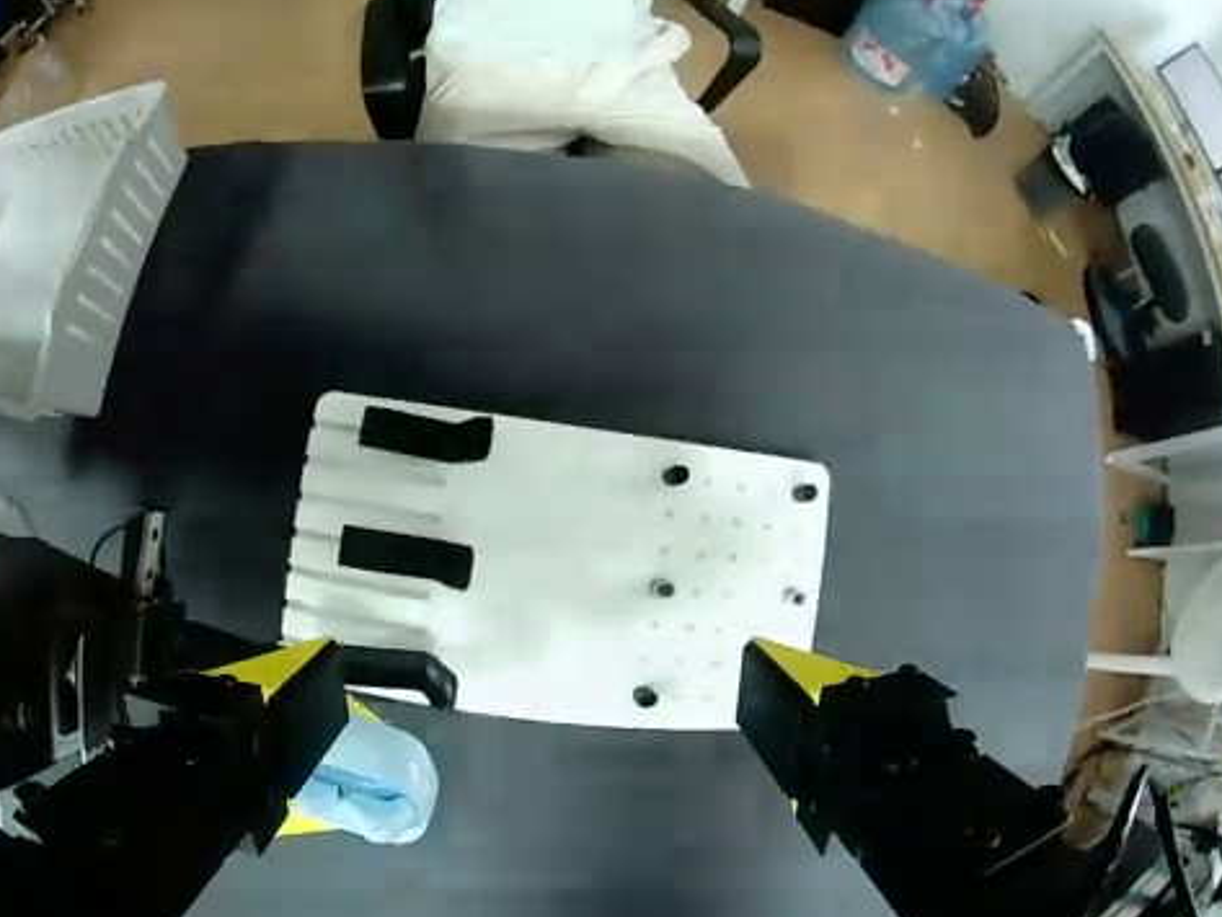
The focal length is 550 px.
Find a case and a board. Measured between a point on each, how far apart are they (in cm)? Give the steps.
Case: at (378, 789), depth ≈ 12.6 cm
Board: at (592, 556), depth ≈ 28.2 cm
Gap across the image ≈ 7.9 cm
Depth gap = 28.2 - 12.6 = 15.6 cm
Distance = √(gap across the image² + depth gap²) = √(7.9² + 15.6²) = 17.5 cm
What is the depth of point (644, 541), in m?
0.28
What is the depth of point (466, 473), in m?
0.28
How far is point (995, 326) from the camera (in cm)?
34.2
